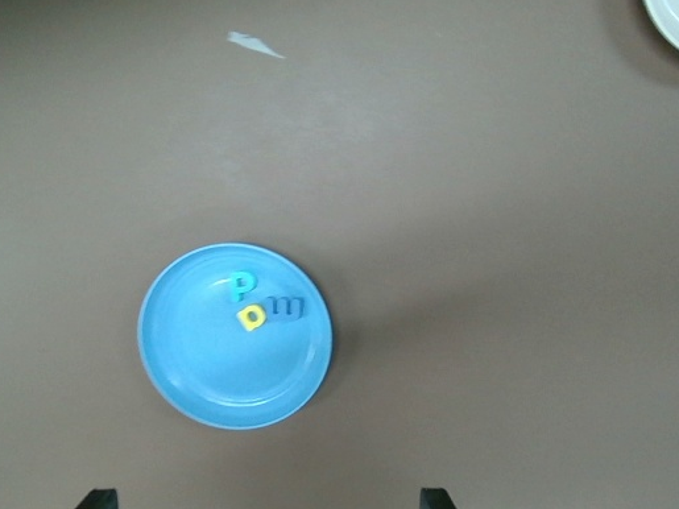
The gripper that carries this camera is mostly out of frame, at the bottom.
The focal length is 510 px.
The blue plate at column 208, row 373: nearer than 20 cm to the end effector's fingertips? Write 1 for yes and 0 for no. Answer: 0
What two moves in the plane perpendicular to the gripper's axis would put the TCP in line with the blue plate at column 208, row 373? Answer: left: 9.1 cm and down: 4.3 cm
